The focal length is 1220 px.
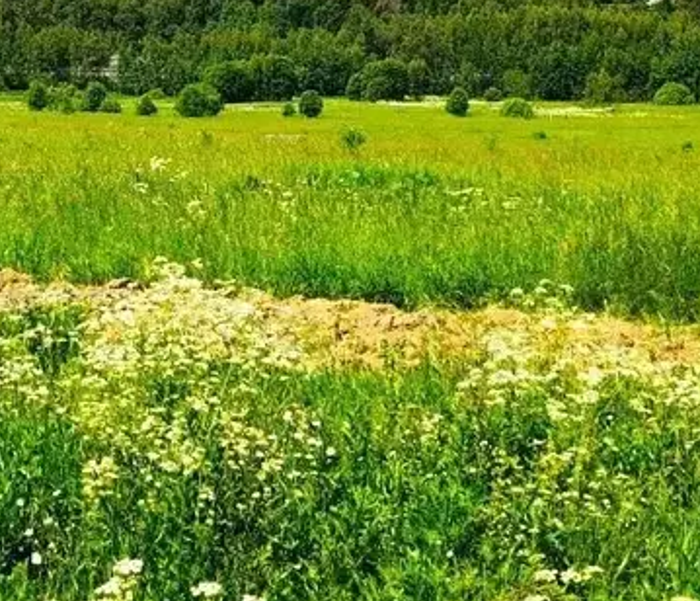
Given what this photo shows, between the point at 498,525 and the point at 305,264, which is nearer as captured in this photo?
the point at 498,525

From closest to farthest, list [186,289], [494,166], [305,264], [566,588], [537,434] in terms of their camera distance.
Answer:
1. [566,588]
2. [537,434]
3. [186,289]
4. [305,264]
5. [494,166]

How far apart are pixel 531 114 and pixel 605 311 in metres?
68.1

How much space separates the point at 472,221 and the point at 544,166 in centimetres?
1491

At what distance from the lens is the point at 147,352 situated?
8608mm

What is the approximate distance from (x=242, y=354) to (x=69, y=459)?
2.16m

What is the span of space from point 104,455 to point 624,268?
345 inches

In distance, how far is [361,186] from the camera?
23.0 metres

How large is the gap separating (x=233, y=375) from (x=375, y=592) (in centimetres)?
308

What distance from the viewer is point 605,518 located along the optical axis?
6.39m

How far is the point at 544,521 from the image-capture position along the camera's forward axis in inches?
248

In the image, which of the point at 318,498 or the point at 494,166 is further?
the point at 494,166

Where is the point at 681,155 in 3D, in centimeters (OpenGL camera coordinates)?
(1021, 455, -3838)

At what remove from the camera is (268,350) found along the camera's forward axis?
933 cm

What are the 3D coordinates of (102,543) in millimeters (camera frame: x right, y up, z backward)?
(-1190, -1149, -5955)

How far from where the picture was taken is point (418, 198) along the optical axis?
67.7 feet

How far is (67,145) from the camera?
33295mm

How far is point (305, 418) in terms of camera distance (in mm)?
7621

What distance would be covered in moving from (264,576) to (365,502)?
730 millimetres

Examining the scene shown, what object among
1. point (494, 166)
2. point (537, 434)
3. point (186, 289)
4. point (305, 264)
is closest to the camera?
point (537, 434)

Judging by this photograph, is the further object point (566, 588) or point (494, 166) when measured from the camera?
point (494, 166)

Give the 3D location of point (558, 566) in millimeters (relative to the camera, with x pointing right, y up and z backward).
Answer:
(997, -1268, -6221)

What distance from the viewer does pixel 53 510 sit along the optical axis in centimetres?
642
